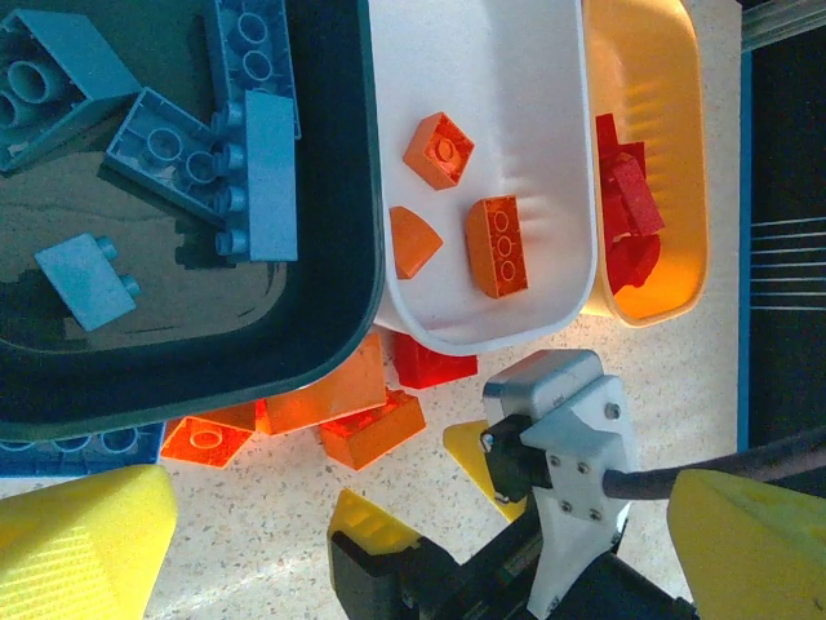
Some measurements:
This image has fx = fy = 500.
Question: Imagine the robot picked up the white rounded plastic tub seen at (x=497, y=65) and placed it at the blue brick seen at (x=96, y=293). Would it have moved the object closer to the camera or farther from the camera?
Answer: Closer.

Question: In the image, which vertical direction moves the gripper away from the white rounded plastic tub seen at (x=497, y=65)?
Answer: Down.

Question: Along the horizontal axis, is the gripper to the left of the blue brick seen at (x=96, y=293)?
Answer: No.

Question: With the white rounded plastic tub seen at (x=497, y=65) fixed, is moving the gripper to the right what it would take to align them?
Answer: Yes.

